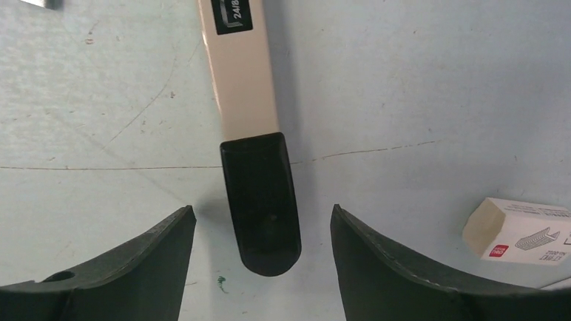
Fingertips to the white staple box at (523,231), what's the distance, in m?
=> The white staple box at (523,231) lies roughly 0.137 m from the fingertips.
